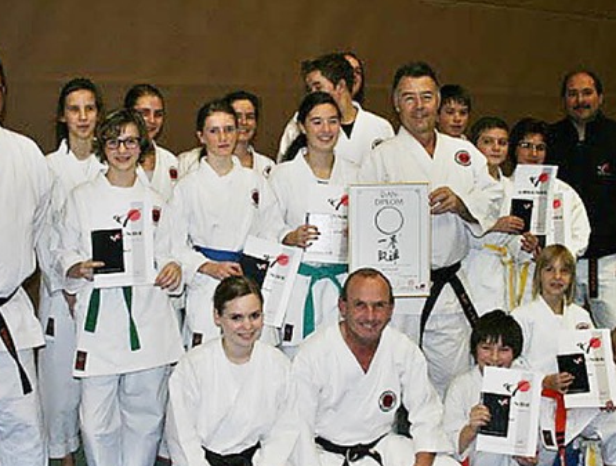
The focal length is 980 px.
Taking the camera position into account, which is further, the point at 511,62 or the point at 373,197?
the point at 511,62

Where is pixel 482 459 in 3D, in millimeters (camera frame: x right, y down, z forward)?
(692, 898, 3915)

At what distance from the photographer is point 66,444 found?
13.8ft

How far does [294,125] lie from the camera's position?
4.86 meters

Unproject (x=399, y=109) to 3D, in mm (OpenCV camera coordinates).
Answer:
(413, -554, 4454)

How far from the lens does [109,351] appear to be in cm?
386

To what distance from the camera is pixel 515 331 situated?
13.3 feet

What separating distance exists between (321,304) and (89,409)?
1107 millimetres

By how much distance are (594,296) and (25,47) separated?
3.36 meters

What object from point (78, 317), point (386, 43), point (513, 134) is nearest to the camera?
point (78, 317)

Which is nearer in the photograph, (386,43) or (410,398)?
(410,398)

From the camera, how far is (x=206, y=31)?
237 inches

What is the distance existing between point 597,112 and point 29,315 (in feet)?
11.0

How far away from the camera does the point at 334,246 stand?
168 inches

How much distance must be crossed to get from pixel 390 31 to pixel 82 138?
3.20 metres

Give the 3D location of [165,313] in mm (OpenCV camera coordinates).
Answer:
(-586, 329, 4003)

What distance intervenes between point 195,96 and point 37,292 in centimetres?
152

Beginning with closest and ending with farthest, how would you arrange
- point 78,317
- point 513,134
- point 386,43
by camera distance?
point 78,317
point 513,134
point 386,43

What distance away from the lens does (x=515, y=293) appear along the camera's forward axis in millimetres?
4869

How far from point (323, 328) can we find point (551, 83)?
463 centimetres

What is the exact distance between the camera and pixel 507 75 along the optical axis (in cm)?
764

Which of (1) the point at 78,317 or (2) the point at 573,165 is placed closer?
(1) the point at 78,317

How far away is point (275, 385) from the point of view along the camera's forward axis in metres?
3.68
